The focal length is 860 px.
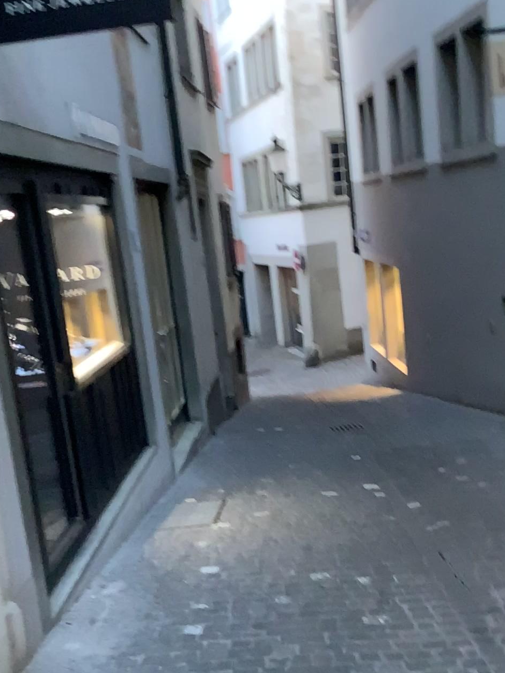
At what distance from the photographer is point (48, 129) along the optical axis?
15.4 ft

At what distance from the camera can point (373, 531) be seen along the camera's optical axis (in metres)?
4.91

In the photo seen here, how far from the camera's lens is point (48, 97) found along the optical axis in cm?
479

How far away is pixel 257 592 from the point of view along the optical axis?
403 cm

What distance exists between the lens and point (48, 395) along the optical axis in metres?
4.48

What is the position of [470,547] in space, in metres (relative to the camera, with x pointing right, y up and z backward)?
(1.14, -1.11, -4.45)

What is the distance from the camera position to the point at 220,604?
12.8ft

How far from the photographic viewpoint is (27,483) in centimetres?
382

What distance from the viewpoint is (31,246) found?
444 centimetres

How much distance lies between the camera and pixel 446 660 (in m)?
3.10
